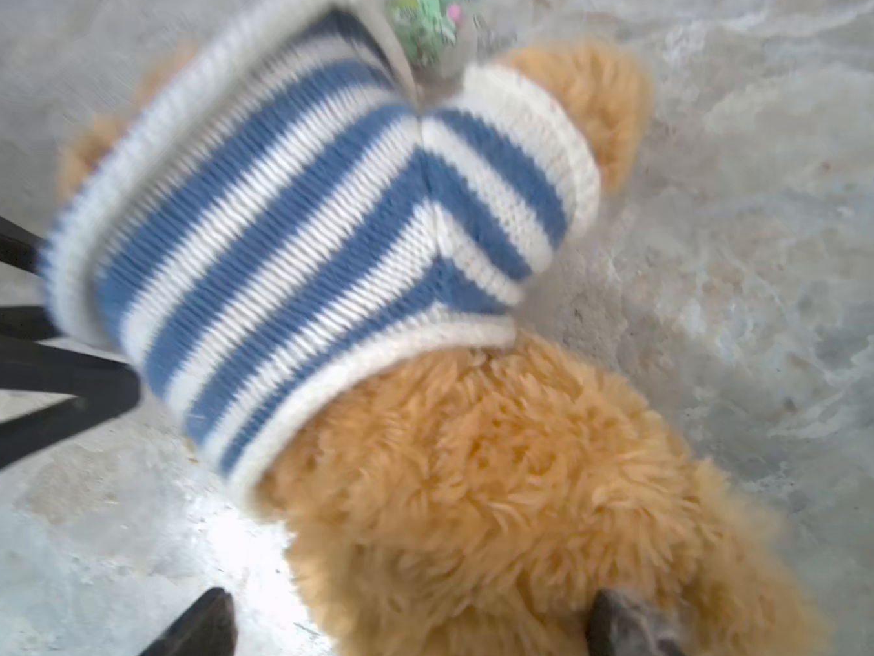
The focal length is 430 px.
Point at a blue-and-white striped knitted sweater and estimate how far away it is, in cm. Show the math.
Pixel: (315, 235)
Edges: (162, 398), (481, 67)
Size in pixels = sqrt((481 - 162)^2 + (398 - 67)^2) = 460 px
Real size ≈ 10.8 cm
Depth = focal length * real size / size in pixels = 430 * 10.8 / 460 = 10.1 cm
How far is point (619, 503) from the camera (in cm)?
9.6
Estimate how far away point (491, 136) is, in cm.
9.9
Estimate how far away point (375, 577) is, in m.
0.098
